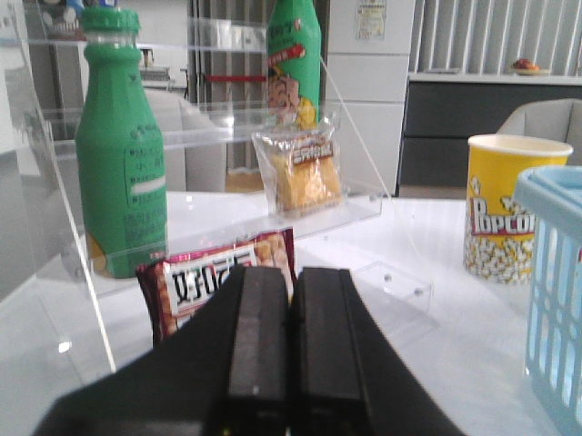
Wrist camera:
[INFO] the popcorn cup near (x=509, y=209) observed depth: 21.8 inches
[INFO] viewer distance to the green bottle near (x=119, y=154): 13.2 inches
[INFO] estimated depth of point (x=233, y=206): 34.7 inches
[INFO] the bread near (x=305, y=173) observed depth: 19.4 inches
